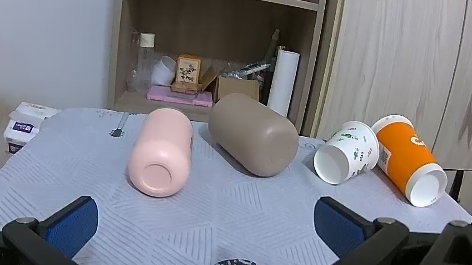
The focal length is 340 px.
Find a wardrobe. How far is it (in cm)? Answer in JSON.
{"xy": [411, 50], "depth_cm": 72.1}
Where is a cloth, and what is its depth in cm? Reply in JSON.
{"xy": [232, 222], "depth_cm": 31.1}
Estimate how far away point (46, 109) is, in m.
1.026
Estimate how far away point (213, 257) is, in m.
0.259
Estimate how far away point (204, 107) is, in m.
0.897
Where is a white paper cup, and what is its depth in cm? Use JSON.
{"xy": [350, 152], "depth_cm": 39.0}
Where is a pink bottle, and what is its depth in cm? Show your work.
Pixel: (158, 164)
Edges: (135, 142), (189, 162)
Size in the image = sqrt((189 - 135)**2 + (162 - 142)**2) = 58 px
Physical size ~ 5.5 cm
Distance = focal length * physical size / size in the image = 340 * 5.5 / 58 = 32.2 cm
